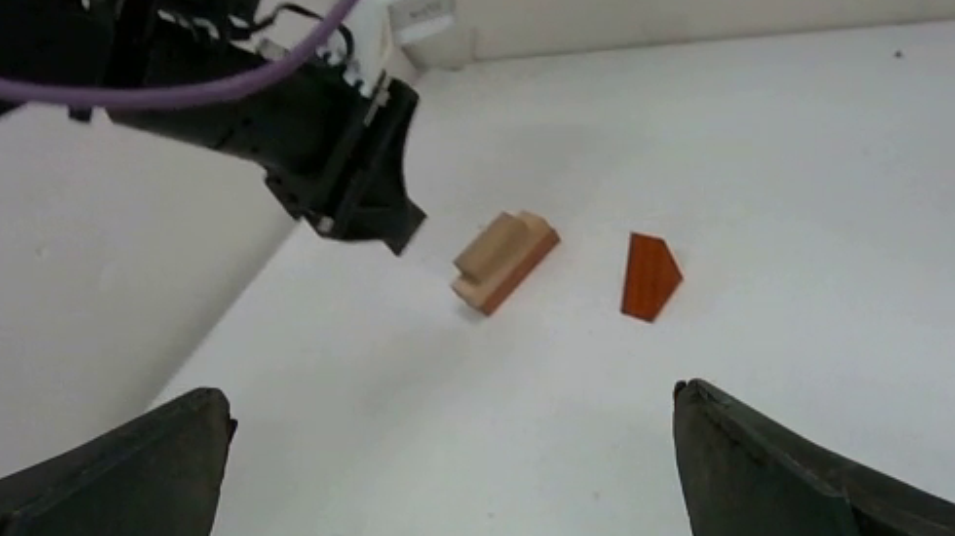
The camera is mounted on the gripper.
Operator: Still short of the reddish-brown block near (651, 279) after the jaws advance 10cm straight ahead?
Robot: Yep.
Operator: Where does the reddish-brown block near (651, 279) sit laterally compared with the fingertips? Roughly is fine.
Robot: 13cm to the right.
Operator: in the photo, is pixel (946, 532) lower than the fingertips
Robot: Yep.
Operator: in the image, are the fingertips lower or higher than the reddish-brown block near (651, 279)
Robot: Lower.
